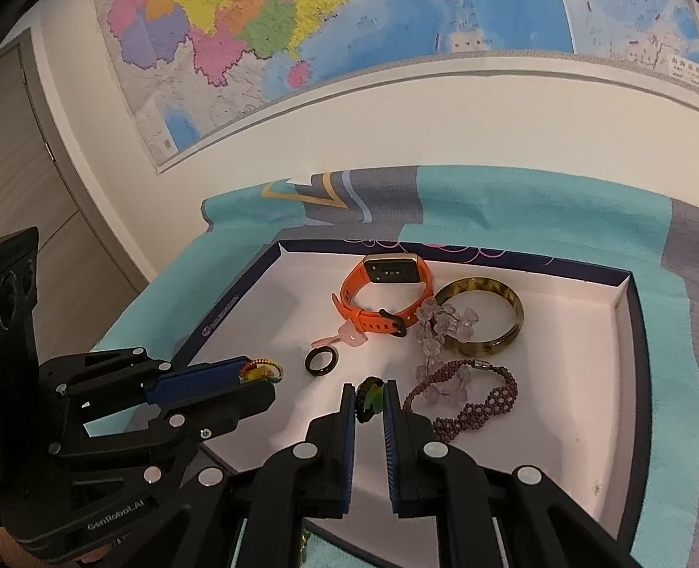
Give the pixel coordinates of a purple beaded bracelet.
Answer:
(475, 401)

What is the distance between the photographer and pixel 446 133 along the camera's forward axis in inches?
10.15

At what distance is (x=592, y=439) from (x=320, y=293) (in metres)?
0.220

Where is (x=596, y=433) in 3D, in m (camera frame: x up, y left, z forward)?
(-0.071, -0.124, 0.101)

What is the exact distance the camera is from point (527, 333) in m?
0.161

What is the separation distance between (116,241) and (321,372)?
55.09 inches

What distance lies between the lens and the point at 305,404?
0.583 feet

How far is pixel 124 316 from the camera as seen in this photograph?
38.9 cm

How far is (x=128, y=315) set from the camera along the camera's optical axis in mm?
383

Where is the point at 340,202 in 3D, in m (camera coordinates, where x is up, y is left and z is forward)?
(0.100, 0.012, 0.364)

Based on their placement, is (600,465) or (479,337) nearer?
(600,465)

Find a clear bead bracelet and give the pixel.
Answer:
(440, 331)

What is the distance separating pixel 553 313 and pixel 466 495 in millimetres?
154

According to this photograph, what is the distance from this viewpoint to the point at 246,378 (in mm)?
141

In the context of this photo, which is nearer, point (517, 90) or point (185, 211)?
point (517, 90)

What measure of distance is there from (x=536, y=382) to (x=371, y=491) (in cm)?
10.5

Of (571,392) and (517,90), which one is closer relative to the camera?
(571,392)

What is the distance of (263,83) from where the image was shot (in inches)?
12.37

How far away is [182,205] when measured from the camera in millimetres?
641
